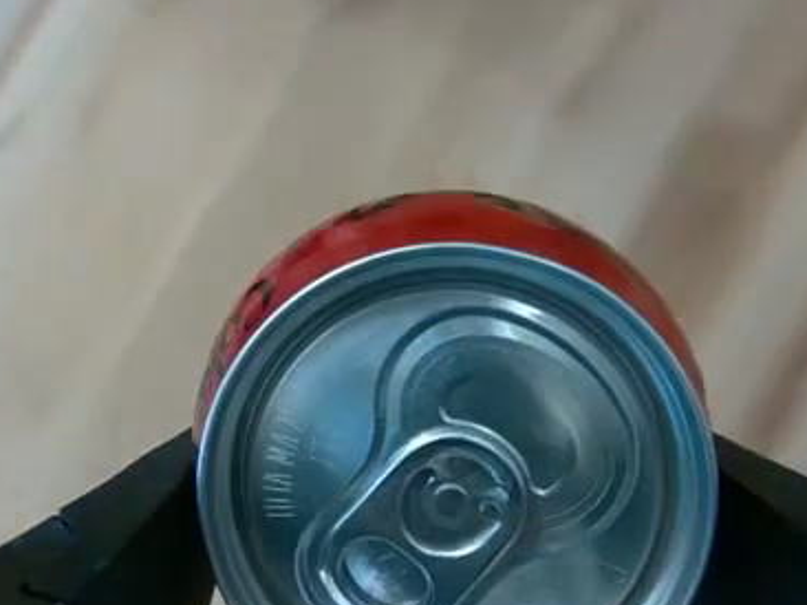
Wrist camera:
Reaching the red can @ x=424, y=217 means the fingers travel 0.00 m left, 0.04 m up and 0.02 m back.
